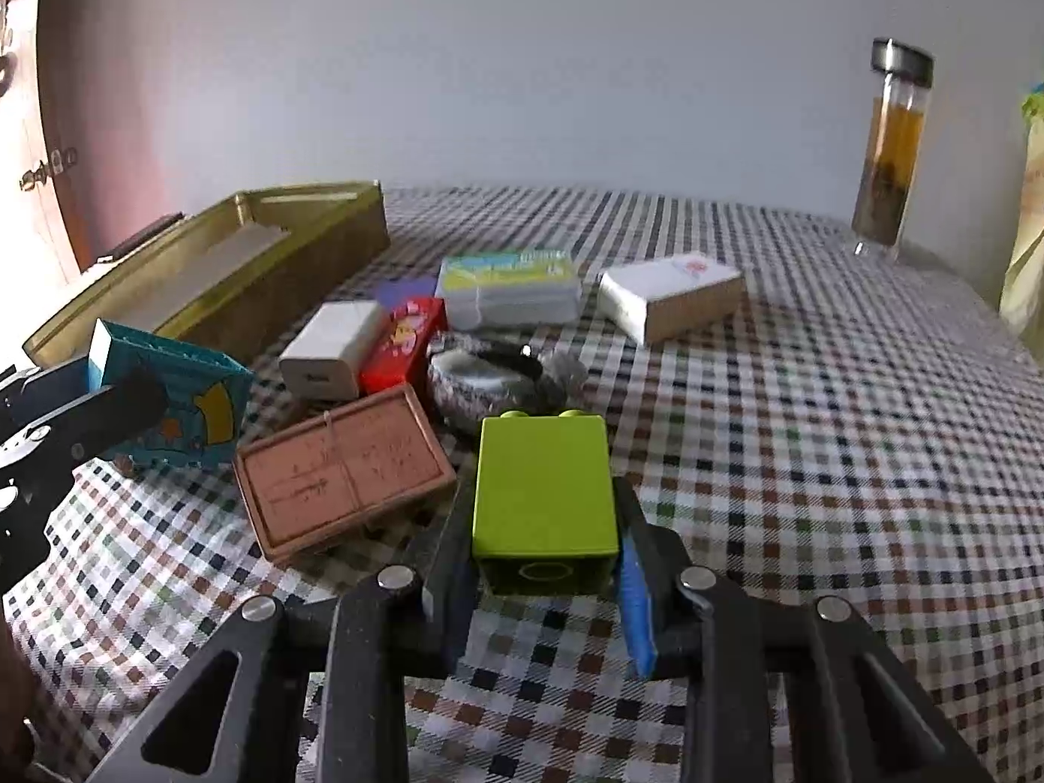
The side of the image the brown flat box near (342, 470) must move toward to reach the lime green toy brick near (543, 492) is the right.
Sliding the lime green toy brick near (543, 492) over to the white carton near (672, 293) would move it in the image in this vertical direction: up.
If the red box near (406, 342) were picked up and set down at the white carton near (672, 293), it would have traveled across the image to the right.
With the green-topped case near (511, 282) as the reference, the brown flat box near (342, 470) lies to the left in the picture.
From the camera's view, relative to the white block near (331, 350), the white carton near (672, 293) is on the right.
the depth move for the lime green toy brick near (543, 492) to reach the green-topped case near (511, 282), relative to the camera, is farther
Against the lime green toy brick near (543, 492), in depth from the camera, the white carton near (672, 293) is farther.
Pushing the red box near (406, 342) to the lime green toy brick near (543, 492) moves it, in depth from the camera, closer
